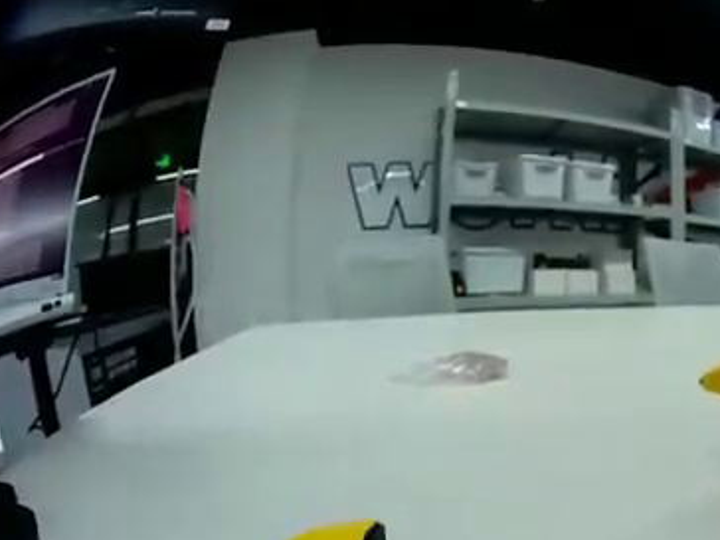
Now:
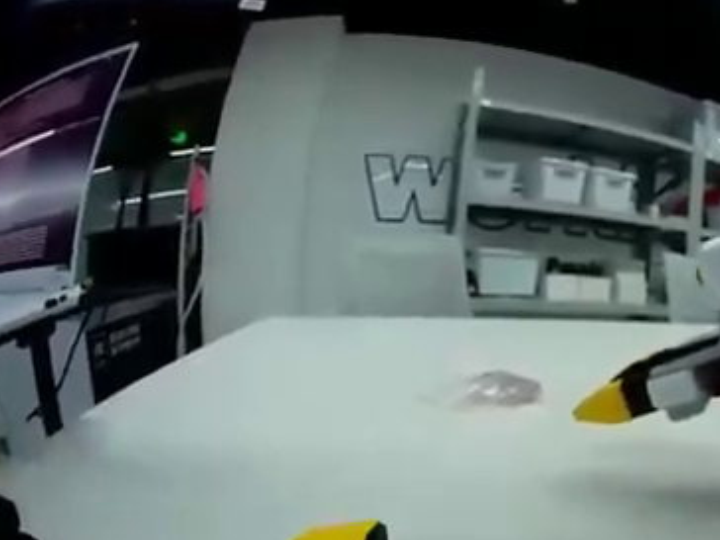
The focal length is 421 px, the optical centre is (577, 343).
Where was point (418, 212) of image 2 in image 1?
[402, 218]
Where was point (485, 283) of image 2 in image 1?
[472, 283]
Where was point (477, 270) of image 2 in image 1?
[463, 270]
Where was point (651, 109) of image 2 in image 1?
[628, 100]
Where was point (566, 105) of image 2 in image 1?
[543, 102]
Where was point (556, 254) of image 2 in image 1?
[542, 249]
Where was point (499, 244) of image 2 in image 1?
[484, 243]
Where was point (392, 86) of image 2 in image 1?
[369, 95]
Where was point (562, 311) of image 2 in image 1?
[549, 304]
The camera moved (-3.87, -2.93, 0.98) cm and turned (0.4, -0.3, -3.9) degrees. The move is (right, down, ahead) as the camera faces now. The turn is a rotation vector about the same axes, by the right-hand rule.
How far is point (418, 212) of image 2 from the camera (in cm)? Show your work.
Same point in image 1: (402, 218)
Lens distortion: too large to triangulate
Depth by eye ~ 263.2 cm
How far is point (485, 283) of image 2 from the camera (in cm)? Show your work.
Same point in image 1: (472, 283)
Lens distortion: small
Without the rotation = (472, 283) rotated by (-0.4, 0.3, 3.9) degrees = (479, 279)
Shift in x = 479 - 485 = -6 px, too small to triangulate
Depth by eye ~ 256.4 cm
